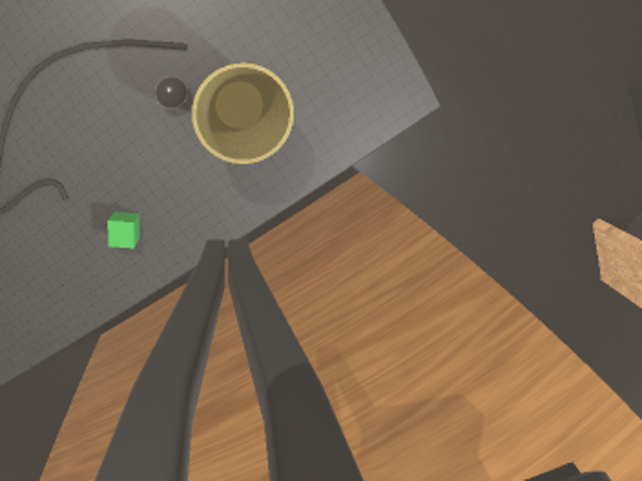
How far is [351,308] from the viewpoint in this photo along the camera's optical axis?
794 mm

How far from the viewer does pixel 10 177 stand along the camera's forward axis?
349 millimetres

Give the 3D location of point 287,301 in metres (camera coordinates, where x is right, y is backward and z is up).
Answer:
(-0.073, -0.934, -0.136)

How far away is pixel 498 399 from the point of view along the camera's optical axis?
1.562 feet

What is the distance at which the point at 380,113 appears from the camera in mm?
410

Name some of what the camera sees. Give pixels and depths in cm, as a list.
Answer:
- cup (243, 113): 37.8 cm
- ball (170, 92): 33.1 cm
- block (123, 230): 37.1 cm

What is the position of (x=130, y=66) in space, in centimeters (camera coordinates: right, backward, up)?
(-17.4, -34.0, 16.3)

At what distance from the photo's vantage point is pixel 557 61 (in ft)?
4.366

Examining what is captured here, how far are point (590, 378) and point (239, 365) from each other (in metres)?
0.633

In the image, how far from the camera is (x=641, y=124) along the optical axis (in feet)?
4.913

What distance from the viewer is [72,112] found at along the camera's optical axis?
342 millimetres

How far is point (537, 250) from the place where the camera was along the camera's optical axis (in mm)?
1613
